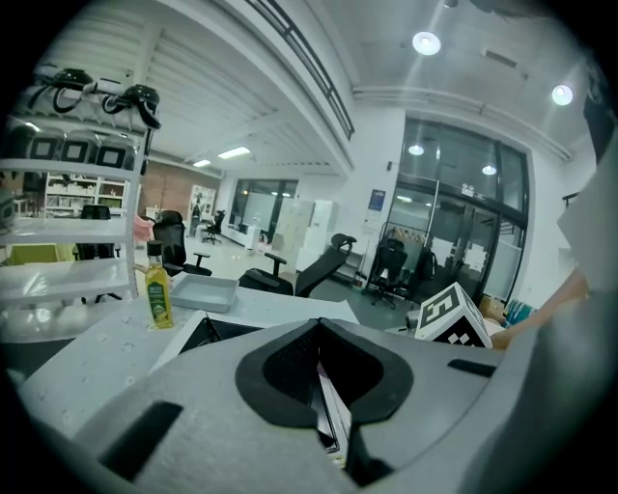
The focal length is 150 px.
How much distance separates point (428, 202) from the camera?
2.624 m

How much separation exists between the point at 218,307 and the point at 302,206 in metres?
3.125

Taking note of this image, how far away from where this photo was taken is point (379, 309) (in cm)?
224.4

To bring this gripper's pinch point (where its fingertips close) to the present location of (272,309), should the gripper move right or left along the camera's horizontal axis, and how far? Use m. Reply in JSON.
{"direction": "left", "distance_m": 0.148}

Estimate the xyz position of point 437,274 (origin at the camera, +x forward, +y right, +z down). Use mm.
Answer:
(2558, 2614, 572)

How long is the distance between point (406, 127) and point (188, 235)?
7132 millimetres

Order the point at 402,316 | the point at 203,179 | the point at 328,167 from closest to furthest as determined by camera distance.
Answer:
the point at 402,316
the point at 328,167
the point at 203,179

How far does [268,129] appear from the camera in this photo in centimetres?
222.3

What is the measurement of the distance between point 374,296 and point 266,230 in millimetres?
3626

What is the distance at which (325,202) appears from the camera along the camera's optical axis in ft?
10.175

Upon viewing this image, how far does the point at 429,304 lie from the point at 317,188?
3.711m

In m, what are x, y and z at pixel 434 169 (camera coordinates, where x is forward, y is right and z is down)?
(2.530, 2.685, -1.779)

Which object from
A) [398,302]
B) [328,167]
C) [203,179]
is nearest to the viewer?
[398,302]

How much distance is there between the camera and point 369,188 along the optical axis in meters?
2.991

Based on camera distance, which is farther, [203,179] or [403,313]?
[203,179]

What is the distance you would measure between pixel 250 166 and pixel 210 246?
9.659ft

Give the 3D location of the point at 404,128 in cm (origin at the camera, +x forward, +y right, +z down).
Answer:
(257.9, 211.1, -283.5)

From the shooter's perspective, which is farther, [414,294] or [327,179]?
[327,179]

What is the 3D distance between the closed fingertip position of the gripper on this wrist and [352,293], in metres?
2.761

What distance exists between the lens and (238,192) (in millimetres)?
4970

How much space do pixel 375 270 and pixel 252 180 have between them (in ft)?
16.221

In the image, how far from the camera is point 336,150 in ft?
7.690

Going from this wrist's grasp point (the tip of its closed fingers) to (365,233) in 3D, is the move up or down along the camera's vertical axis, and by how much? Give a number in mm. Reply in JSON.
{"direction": "up", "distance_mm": 369}

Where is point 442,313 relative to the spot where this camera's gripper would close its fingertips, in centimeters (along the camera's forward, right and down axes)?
(0.6, 12.4, 1.5)

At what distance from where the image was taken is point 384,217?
9.393 ft

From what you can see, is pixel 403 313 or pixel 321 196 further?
pixel 321 196

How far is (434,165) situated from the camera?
2525mm
